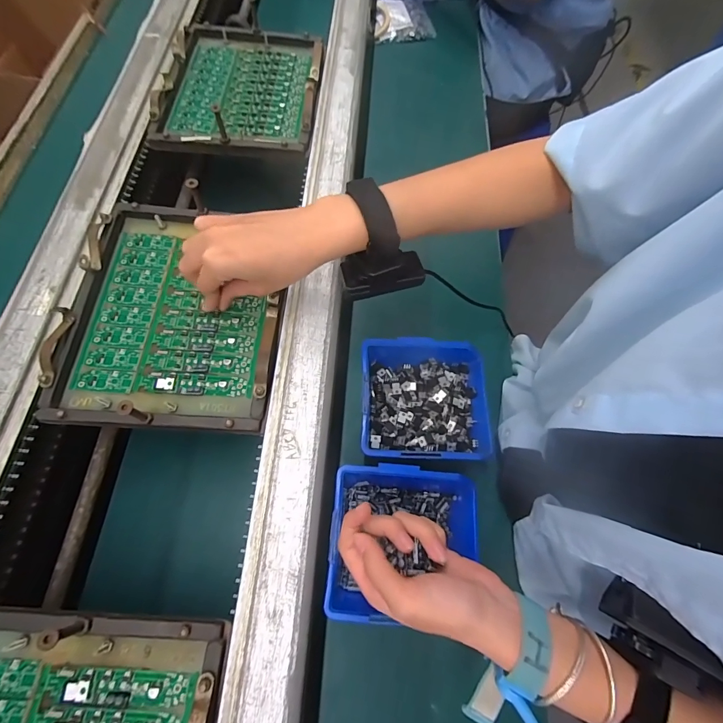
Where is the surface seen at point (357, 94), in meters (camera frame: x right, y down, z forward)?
(-0.005, -0.327, 0.470)

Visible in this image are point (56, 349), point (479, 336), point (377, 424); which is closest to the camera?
point (56, 349)

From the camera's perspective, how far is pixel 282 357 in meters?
0.336

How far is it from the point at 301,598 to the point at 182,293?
27.6cm

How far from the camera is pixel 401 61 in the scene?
0.694 meters

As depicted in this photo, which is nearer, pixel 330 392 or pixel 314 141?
pixel 330 392

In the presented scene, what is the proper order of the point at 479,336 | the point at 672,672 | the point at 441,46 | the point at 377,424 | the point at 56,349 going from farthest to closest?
the point at 441,46 > the point at 479,336 > the point at 377,424 > the point at 56,349 > the point at 672,672

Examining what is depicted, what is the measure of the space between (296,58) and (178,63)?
0.477 feet

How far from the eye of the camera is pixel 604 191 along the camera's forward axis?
259mm

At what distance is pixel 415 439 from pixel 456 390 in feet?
0.231

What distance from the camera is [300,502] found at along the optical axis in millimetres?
286

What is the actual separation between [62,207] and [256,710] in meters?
0.458

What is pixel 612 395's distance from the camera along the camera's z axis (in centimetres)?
22.7

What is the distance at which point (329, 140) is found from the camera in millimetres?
434

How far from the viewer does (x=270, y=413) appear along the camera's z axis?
1.032 ft

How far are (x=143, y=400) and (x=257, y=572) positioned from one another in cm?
16.7

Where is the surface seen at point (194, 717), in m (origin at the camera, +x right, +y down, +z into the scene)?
(-0.098, 0.210, 0.226)

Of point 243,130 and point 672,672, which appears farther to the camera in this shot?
point 243,130

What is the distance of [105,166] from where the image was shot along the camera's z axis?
402 mm

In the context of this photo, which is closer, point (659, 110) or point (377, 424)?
point (659, 110)

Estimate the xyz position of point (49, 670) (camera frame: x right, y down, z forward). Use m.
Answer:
(-0.202, 0.200, 0.247)

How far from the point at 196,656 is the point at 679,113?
445mm

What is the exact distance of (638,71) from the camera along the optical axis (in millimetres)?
1690
